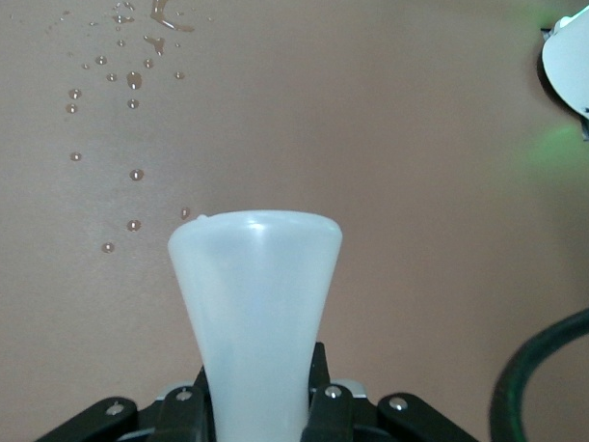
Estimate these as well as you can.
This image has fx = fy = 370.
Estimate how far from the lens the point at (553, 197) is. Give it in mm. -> 458 mm.
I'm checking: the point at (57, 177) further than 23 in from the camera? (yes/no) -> No.
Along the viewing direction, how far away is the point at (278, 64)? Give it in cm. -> 40 cm.
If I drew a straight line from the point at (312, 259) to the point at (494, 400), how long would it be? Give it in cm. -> 35 cm.
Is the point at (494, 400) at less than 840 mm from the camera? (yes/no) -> Yes.
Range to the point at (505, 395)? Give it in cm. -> 36 cm.
